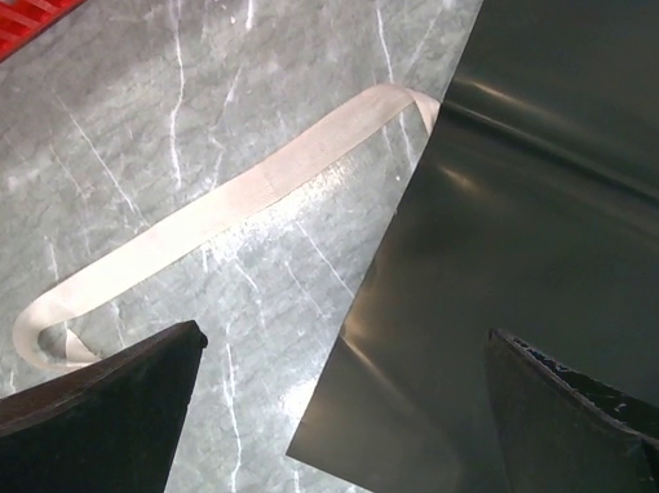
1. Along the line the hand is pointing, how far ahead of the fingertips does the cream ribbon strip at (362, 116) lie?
7 inches.
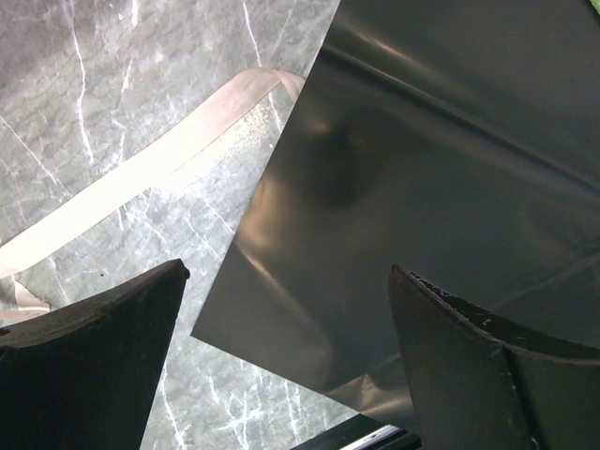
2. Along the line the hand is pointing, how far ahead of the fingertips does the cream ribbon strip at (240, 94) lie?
6 inches.
